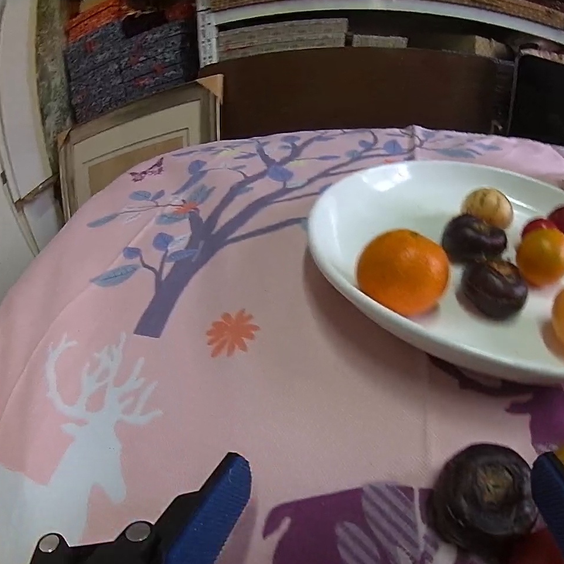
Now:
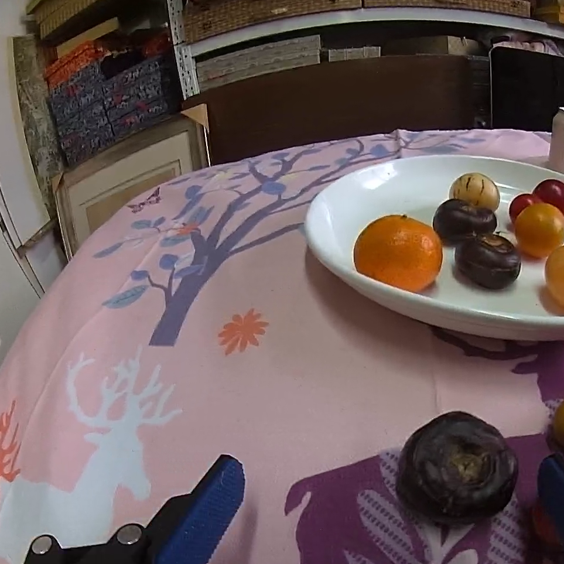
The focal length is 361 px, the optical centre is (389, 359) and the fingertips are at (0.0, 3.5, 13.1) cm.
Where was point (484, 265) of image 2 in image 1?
[490, 293]
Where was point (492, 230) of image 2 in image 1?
[502, 252]
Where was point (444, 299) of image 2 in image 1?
[445, 329]
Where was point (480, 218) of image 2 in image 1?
[491, 238]
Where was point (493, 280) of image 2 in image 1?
[497, 310]
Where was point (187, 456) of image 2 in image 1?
[166, 462]
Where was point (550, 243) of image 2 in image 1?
[558, 273]
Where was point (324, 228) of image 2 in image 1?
[327, 231]
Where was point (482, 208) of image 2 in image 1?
[495, 228]
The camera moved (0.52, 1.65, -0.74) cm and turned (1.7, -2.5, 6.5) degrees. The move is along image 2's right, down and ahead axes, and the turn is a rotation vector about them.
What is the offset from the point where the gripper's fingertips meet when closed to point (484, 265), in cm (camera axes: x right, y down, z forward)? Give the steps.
Same point in image 1: (490, 293)
Lens distortion: too large to triangulate
Depth ≈ 19.0 cm
Right of the camera ≈ 5.2 cm
Down from the camera ≈ -5.2 cm
From the fingertips = (right, down, depth) − fingertips = (5.2, -5.2, 19.0) − (0.0, 3.5, 13.1) = (5.2, -8.7, 5.9) cm
Is that point where the fingertips would close? no
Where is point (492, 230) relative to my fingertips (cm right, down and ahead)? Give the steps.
Same point in image 1: (502, 252)
Lens distortion: too large to triangulate
Depth ≈ 23.3 cm
Right of the camera ≈ 7.2 cm
Down from the camera ≈ -9.0 cm
From the fingertips = (right, down, depth) − fingertips = (7.2, -9.0, 23.3) − (0.0, 3.5, 13.1) = (7.2, -12.5, 10.2) cm
Is that point where the fingertips would close? no
